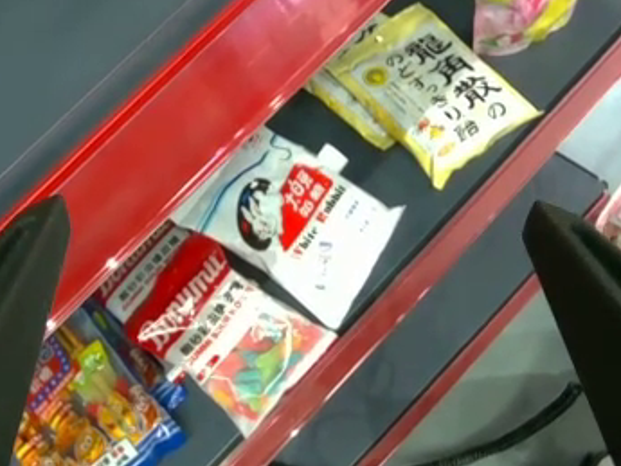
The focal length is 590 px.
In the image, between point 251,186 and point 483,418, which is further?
point 483,418

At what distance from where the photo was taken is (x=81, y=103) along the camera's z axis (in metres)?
0.190

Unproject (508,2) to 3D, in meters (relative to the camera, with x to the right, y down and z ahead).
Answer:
(0.191, -0.224, 0.595)

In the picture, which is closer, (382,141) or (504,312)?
(382,141)

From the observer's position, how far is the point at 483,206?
2.016 feet

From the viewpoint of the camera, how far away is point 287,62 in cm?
21.6

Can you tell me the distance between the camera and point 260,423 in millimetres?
542

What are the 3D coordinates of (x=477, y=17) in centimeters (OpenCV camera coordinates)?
(16.9, -21.9, 62.0)

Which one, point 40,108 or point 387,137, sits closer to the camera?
point 40,108

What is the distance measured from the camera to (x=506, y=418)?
988 mm

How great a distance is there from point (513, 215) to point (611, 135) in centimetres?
30.1

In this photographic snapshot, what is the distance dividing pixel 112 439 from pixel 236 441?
11.6 cm

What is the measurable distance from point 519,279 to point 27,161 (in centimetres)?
87.1

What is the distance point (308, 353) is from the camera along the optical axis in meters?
0.558

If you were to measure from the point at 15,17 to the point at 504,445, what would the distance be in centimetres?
96.1

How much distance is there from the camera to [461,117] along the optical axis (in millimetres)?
609

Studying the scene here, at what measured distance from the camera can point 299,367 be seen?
1.818 feet

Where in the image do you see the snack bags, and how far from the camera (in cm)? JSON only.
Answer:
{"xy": [303, 236], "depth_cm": 57.3}
